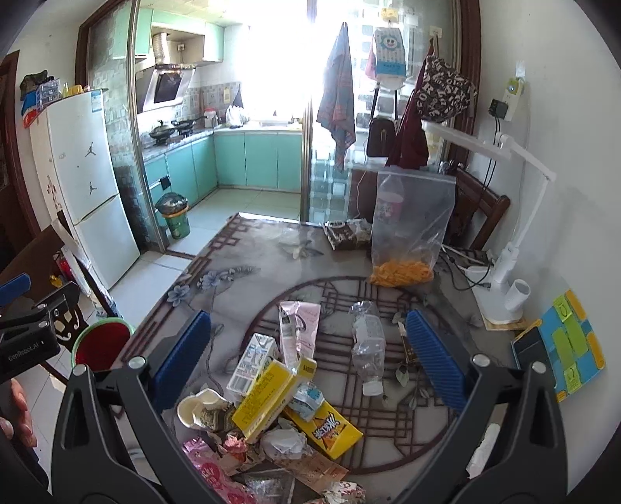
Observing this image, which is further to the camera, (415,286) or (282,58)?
(282,58)

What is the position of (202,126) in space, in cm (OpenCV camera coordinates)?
(-141.9, -154.2, 267.6)

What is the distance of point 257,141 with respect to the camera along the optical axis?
8.147ft

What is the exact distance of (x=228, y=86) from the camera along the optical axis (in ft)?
8.49

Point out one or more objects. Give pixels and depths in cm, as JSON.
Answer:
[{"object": "crumpled paper cup", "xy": [193, 406], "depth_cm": 23.8}, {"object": "yellow carton", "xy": [268, 396], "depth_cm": 26.4}, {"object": "white desk lamp", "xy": [505, 279], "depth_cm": 48.0}, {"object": "dark packet", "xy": [347, 232], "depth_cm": 66.1}, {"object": "white milk box", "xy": [252, 363], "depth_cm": 31.6}, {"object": "pink pouch", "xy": [298, 330], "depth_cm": 37.3}]

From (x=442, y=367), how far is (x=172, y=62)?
3334mm

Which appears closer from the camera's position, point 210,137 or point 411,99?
point 411,99

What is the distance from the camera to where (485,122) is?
66.6cm

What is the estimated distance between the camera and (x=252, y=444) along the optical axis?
8.69 inches

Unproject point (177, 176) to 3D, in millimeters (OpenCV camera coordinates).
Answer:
(-1329, -673, 2076)

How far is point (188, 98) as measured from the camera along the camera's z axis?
2477 millimetres

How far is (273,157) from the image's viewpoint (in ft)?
8.39

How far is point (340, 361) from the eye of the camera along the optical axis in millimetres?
380

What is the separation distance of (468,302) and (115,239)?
2.10m

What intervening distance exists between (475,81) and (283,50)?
2.52 meters

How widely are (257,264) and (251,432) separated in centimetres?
41.2

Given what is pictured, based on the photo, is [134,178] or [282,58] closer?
[134,178]

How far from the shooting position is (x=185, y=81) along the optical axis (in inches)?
81.59
